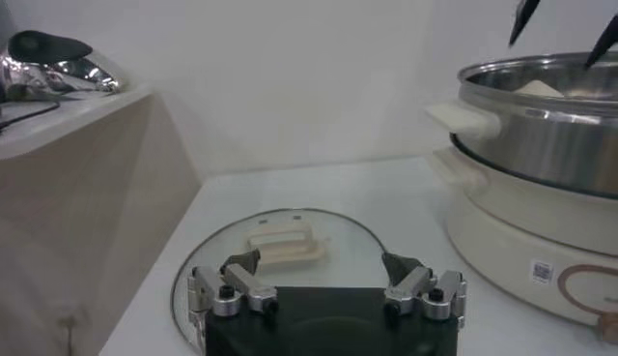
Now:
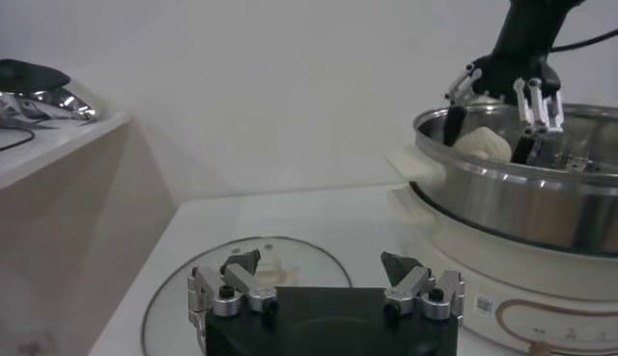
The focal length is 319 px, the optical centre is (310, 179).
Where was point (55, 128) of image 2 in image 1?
[80, 99]
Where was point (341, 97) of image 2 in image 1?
[369, 62]
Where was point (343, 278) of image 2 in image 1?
[378, 248]
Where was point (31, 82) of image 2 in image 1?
[54, 53]
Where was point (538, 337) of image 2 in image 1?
[609, 307]
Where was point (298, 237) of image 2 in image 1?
[327, 209]
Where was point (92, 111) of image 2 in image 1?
[115, 83]
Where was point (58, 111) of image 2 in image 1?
[82, 83]
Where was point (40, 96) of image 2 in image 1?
[64, 67]
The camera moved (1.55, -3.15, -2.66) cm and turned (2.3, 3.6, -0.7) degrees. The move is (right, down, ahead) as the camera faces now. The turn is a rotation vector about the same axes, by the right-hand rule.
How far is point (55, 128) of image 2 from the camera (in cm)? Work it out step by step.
In image 1: (80, 99)
Lens distortion: small
Without the rotation = (80, 99) rotated by (-2.3, -3.6, 0.7) degrees = (51, 106)
Parallax in y = 106 − 128 = -22 px
Pixels from centre = 106 − 179 = -73 px
Depth = (focal length × move down − pixels from centre × move ahead) ÷ parallax = (319 × (-3.15) − (-73) × (-2.66)) ÷ (-22) = (-1004.85 − 194.18) ÷ (-22) = -1199.03 ÷ (-22) = 54.5 cm
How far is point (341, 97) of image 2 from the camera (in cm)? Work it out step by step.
In image 1: (369, 62)
Lens distortion: small
Without the rotation = (369, 62) rotated by (-2.3, -3.6, 0.7) degrees = (349, 78)
Parallax in y = 78 − 97 = -19 px
Pixels from centre = 78 − 179 = -101 px
Depth = (focal length × move down − pixels from centre × move ahead) ÷ parallax = (319 × (-3.15) − (-101) × (-2.66)) ÷ (-19) = (-1004.85 − 268.66) ÷ (-19) = -1273.51 ÷ (-19) = 67.0 cm
